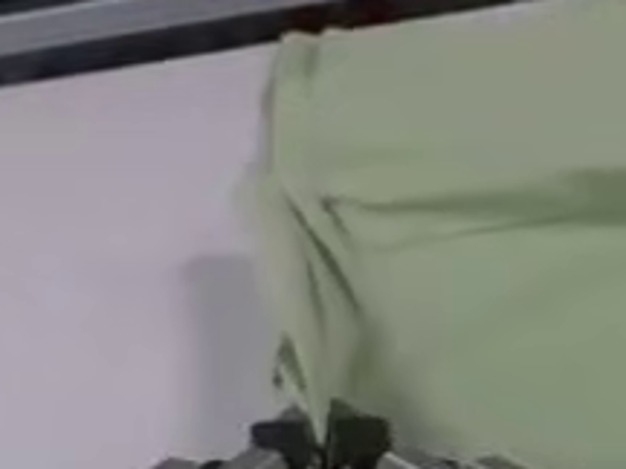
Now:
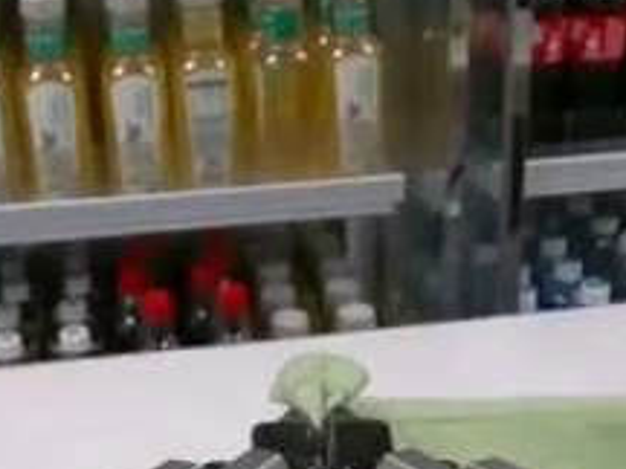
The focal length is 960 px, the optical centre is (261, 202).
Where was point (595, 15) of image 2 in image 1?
out of view
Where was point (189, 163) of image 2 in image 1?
out of view
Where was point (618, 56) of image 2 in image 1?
out of view
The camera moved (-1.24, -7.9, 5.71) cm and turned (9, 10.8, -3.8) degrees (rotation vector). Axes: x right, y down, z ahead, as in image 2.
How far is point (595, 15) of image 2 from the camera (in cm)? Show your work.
In image 1: out of view, so can't triangulate
Estimated depth ~ 95.5 cm
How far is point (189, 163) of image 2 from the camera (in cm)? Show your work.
In image 1: out of view, so can't triangulate
Estimated depth ~ 93.0 cm
